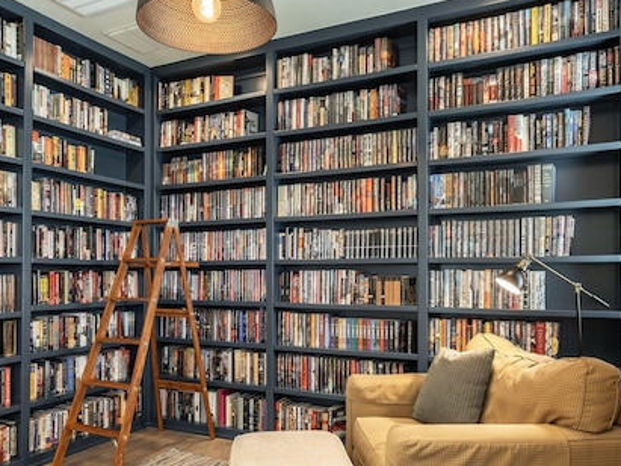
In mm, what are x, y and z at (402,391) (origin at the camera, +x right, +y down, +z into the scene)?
(472, 811, 2720)

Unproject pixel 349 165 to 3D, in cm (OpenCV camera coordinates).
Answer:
(26, -44, 360)

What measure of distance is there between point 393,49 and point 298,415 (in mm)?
2496

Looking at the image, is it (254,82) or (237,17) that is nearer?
(237,17)

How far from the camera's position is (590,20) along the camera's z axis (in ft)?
9.82

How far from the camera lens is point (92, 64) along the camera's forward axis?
3923 mm

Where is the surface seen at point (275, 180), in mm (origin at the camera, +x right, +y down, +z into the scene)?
(-246, -363, 3829)

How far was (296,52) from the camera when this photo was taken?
3883 mm

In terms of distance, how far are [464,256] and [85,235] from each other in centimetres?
256

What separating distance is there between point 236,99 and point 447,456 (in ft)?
9.62

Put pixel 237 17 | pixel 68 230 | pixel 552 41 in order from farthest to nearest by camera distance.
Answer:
1. pixel 68 230
2. pixel 552 41
3. pixel 237 17

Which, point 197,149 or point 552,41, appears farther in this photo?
point 197,149

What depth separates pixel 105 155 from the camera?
166 inches

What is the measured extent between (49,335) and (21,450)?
28.1 inches

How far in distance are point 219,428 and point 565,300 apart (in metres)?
2.50

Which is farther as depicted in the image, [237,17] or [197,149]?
[197,149]

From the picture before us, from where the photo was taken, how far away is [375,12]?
11.4 ft

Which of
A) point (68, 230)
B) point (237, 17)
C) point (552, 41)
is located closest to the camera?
point (237, 17)

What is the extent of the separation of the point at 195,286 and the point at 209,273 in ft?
0.53

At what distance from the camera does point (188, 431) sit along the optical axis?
398 centimetres

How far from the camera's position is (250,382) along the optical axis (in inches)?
149

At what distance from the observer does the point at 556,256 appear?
2980 millimetres

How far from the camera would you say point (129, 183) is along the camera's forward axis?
4.08 m
